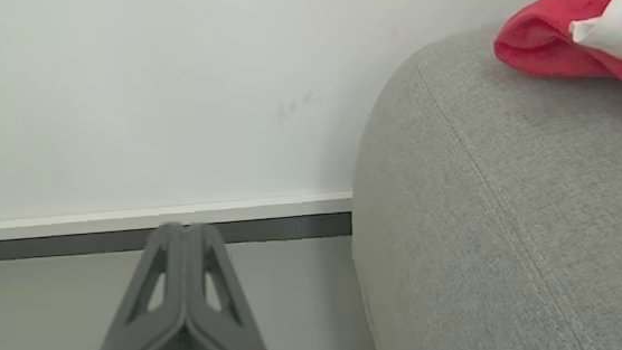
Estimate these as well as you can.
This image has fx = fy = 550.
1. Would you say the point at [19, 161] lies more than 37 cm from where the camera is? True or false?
True
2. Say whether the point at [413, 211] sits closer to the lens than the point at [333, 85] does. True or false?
True
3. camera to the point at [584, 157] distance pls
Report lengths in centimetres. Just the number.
32.4
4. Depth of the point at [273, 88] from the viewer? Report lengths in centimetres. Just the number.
64.8
